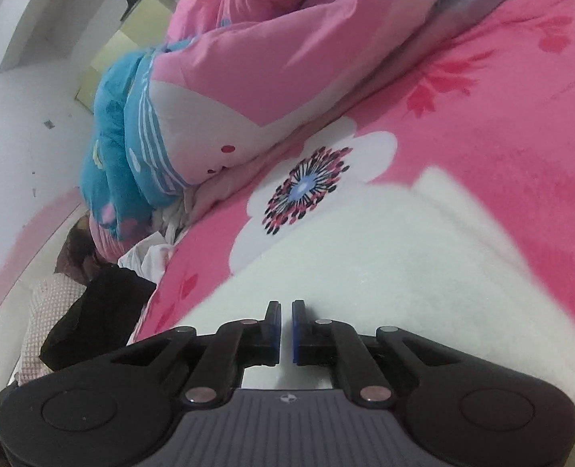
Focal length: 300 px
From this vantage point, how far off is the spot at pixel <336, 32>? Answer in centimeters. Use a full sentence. In camera coordinates, the spot at pixel <336, 32> has a depth of 26.8 cm.
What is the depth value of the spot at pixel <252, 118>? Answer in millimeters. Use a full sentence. Along the camera's viewing axis, the spot at pixel <252, 118> is 362 mm out.
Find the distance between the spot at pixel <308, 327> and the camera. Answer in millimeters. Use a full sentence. From where the picture was taken, the spot at pixel <308, 327> is about 98 mm away.
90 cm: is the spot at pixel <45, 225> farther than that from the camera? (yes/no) Yes.
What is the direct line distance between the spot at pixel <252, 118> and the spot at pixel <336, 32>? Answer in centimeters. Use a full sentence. The spot at pixel <252, 118> and the spot at pixel <336, 32> are 15.3 cm apart.
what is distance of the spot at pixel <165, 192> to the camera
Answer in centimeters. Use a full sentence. From the viewpoint of this photo, the spot at pixel <165, 192> is 57.1 cm away.
